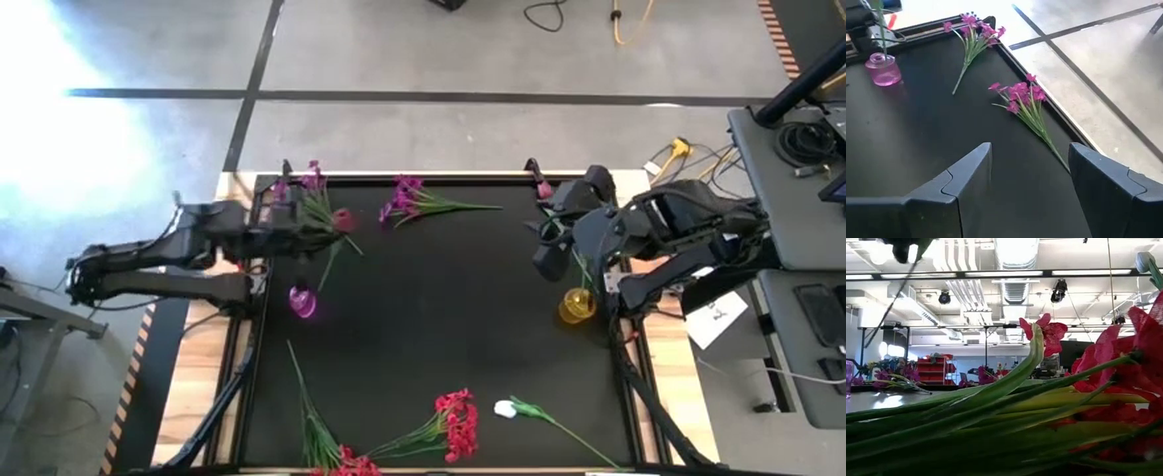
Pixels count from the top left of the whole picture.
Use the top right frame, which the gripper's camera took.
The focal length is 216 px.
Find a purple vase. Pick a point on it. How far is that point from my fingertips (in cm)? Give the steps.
Where the fingertips would meet: at (1035, 154), depth ≈ 10.9 cm
Purple vase: at (884, 68), depth ≈ 55.2 cm
Ahead = object depth − fingertip depth = 55.2 − 10.9 = 44.3 cm
Right of the fingertips ≈ -34.8 cm
Down from the fingertips ≈ -14.3 cm
Straight-line distance = √(ahead² + right² + down²) = √(44.3² + (-34.8)² + (-14.3)²) = 58.1 cm
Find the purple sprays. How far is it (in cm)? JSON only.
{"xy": [1019, 95], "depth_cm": 58.9}
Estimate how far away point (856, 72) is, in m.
0.59
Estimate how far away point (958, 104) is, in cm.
59.5
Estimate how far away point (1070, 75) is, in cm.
191.5
